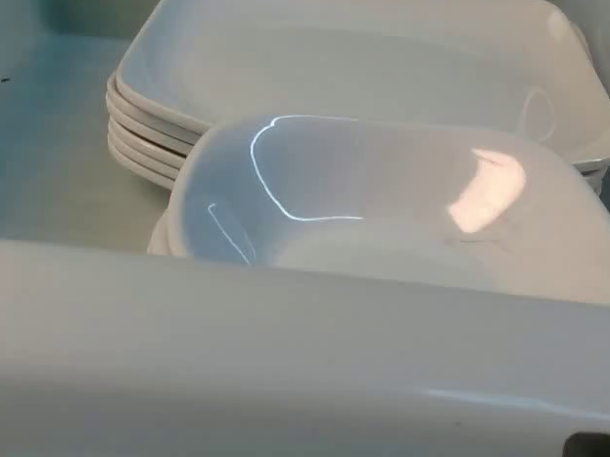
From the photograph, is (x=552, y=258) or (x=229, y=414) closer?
(x=229, y=414)

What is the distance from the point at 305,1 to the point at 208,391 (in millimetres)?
432

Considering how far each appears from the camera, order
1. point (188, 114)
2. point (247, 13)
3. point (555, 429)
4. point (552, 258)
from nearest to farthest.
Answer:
point (555, 429) < point (552, 258) < point (188, 114) < point (247, 13)

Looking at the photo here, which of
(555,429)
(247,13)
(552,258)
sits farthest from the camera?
(247,13)

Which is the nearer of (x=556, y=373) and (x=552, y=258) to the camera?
(x=556, y=373)

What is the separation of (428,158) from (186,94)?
15.3cm

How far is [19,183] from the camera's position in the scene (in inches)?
17.36

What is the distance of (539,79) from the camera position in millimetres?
465

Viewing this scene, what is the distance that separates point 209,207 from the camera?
248 millimetres

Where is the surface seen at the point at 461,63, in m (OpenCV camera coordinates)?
(0.084, -0.089, 0.483)

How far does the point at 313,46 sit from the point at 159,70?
0.324ft

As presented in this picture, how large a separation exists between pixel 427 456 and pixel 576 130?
0.295 metres

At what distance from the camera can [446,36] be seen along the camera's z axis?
20.11 inches

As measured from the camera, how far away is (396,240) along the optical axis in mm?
274

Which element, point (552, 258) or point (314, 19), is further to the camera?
point (314, 19)

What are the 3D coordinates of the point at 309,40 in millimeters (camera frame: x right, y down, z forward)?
(3, -102, 487)

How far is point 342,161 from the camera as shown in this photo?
28.4cm

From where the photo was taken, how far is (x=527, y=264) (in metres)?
0.252

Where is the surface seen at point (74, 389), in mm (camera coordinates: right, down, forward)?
(-33, 23, 127)

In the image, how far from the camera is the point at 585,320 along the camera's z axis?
0.469ft

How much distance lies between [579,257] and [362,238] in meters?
0.066

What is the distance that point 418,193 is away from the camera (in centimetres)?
28.2

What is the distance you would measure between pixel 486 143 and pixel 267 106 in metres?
0.149
